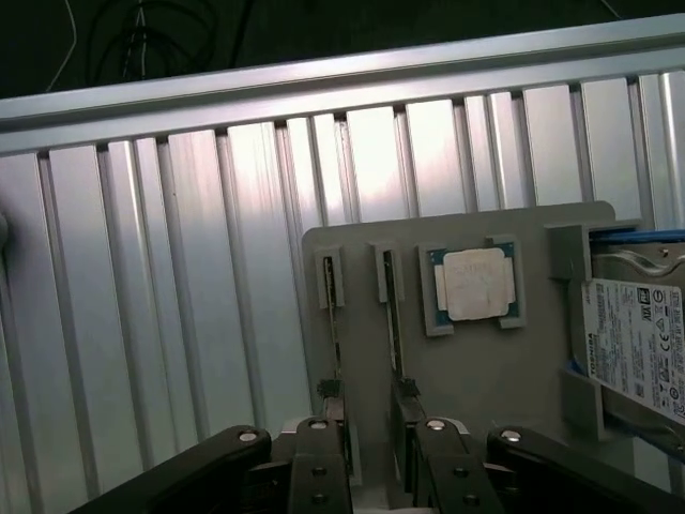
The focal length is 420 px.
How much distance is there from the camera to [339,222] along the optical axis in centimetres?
27.7

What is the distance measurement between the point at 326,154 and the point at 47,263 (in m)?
0.199

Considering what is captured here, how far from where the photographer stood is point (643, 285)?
0.198 metres

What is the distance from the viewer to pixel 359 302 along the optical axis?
10.68 inches

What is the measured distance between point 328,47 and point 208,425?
102.7 centimetres

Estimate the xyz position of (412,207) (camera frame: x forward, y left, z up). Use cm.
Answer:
(27.8, -4.7, 3.6)

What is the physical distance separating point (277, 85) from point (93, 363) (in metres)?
0.221

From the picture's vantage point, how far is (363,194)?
0.277 metres

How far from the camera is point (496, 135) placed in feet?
0.913

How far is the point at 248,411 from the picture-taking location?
278 millimetres

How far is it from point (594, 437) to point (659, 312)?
9.5 centimetres

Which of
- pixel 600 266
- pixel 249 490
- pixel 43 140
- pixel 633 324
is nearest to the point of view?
pixel 249 490

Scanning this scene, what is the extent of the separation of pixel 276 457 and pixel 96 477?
0.252m

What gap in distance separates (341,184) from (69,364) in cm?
21.7

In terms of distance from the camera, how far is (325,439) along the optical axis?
100mm

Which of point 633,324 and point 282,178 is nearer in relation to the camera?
point 633,324

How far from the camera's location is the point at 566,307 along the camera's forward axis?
27.2cm

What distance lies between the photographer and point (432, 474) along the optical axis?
8.4 centimetres

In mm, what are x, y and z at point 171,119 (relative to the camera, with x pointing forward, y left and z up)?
(277, 112, 94)

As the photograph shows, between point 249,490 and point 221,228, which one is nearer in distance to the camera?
point 249,490

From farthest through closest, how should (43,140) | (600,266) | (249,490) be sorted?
(43,140)
(600,266)
(249,490)

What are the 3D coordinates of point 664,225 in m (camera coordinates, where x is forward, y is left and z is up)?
(0.281, -0.218, 0.025)

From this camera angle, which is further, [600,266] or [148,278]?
[148,278]
